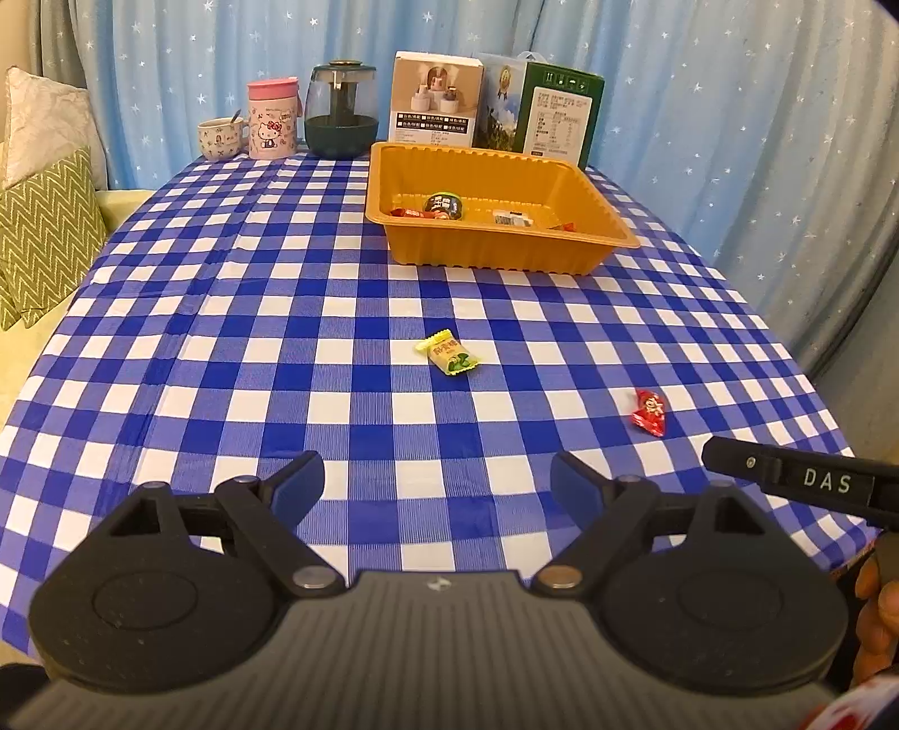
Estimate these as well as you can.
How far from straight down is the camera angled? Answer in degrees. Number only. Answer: 45
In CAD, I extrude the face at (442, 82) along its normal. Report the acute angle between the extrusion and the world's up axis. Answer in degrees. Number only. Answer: 88
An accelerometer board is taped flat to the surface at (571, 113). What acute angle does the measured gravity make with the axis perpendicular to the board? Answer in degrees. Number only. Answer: 88
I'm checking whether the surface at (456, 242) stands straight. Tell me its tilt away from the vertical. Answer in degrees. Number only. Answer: 20
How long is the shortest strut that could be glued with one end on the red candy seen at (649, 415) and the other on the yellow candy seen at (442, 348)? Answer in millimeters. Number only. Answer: 124
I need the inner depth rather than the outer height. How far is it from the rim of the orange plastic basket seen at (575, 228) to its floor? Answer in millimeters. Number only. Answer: 64
